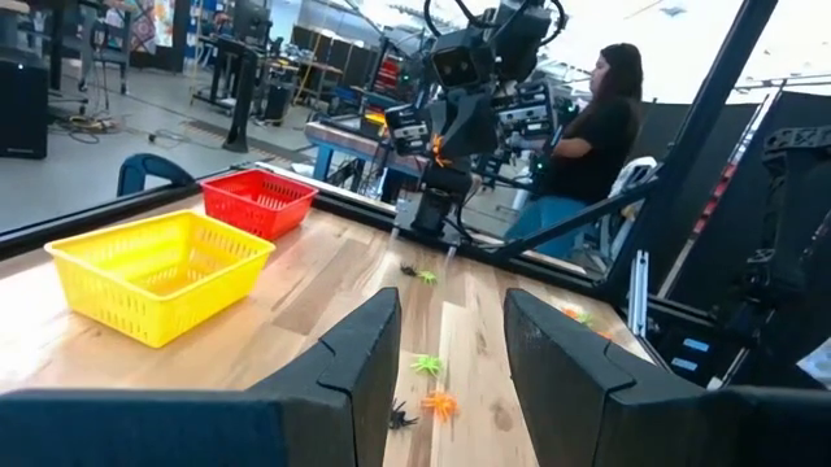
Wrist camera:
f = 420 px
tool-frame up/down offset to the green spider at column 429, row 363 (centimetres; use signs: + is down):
21.3
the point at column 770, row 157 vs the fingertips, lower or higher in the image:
higher
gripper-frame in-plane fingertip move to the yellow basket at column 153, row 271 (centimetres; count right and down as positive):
-27.4, 11.9
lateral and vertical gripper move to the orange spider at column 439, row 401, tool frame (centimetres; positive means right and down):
0.8, 21.5
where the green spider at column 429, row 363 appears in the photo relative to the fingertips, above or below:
below
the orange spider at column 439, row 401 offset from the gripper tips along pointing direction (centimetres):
21.1
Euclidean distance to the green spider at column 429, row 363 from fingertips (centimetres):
34.0
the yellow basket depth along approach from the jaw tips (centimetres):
28.1
